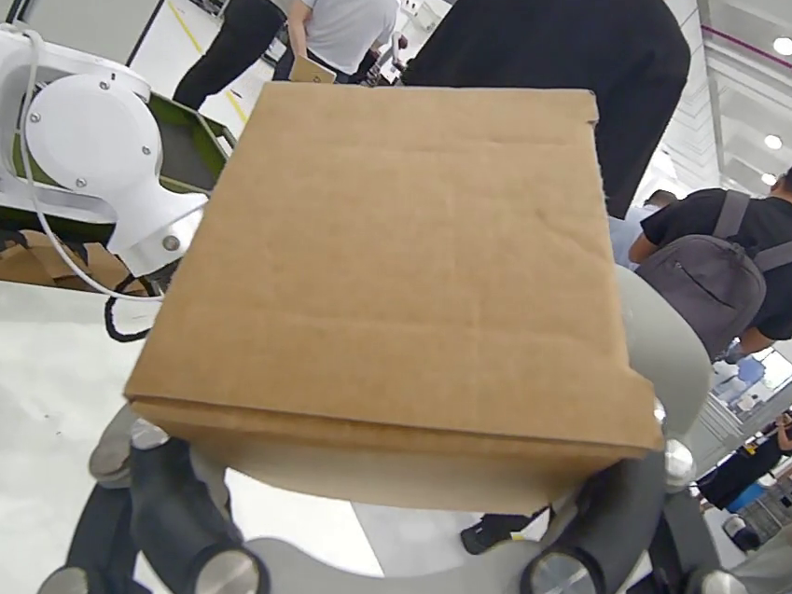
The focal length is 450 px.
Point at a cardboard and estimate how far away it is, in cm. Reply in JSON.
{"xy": [391, 316], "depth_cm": 7.8}
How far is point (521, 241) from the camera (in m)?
0.09
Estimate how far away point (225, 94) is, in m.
3.24
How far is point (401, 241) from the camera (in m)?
0.09
